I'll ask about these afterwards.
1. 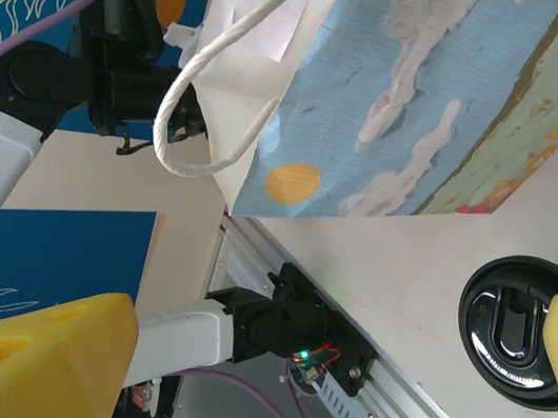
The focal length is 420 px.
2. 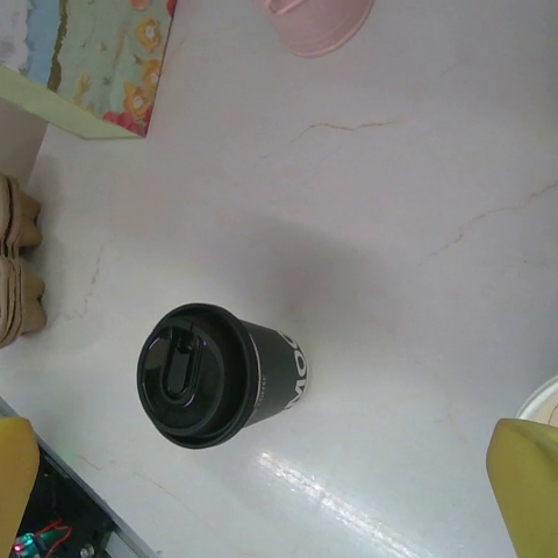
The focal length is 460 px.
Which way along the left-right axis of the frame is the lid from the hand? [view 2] left
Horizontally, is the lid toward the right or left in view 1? right
